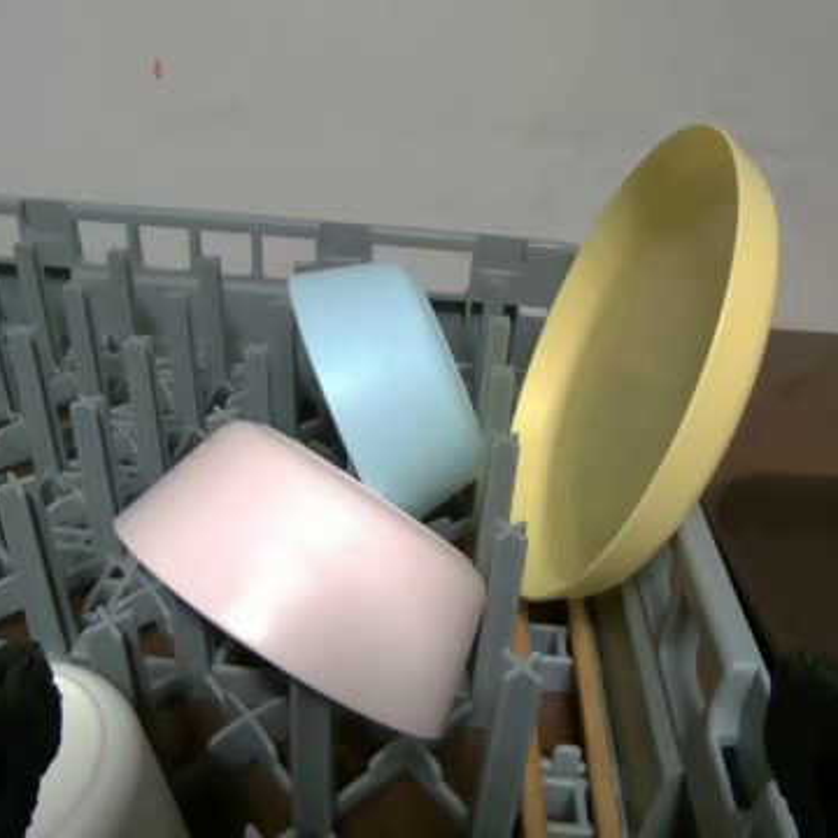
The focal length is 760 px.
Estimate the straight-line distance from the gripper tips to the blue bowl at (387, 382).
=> 182 mm
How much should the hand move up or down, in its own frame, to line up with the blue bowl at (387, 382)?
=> down by 35 mm
